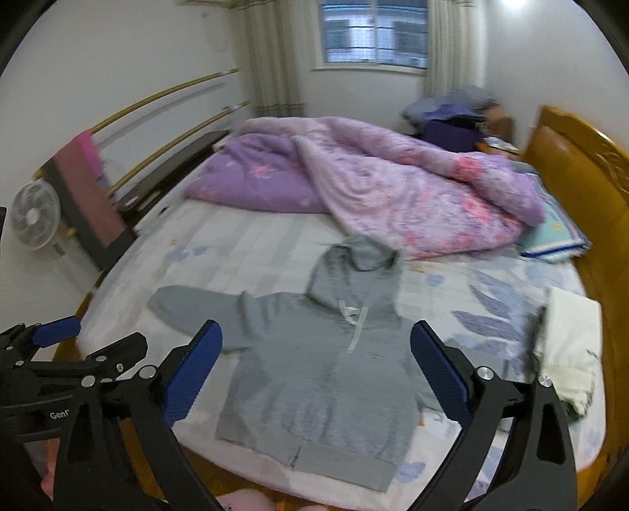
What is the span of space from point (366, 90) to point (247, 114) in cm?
159.6

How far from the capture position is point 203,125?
84.48 inches

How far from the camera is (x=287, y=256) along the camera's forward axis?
2.531ft

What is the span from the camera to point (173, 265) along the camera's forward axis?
78.8 cm

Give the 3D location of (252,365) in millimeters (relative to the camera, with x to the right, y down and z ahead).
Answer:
(-141, 254, 523)

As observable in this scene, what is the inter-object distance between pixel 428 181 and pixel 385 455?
825 millimetres

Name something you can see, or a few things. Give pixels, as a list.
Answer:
- pillow (554,232)
- wooden headboard (582,189)

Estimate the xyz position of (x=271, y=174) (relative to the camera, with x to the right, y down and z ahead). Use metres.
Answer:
(-0.174, -0.362, 1.006)

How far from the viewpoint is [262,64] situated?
7.272ft

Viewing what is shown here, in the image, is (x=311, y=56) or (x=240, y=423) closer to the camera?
(x=240, y=423)

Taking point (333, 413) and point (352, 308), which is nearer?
point (333, 413)

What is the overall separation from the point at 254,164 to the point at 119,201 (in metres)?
1.459

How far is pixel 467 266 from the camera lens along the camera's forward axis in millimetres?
680

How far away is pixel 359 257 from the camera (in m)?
0.712

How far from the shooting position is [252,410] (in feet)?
1.457

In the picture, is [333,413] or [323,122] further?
[323,122]

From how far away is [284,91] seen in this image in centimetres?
246.9

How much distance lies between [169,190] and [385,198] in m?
1.738
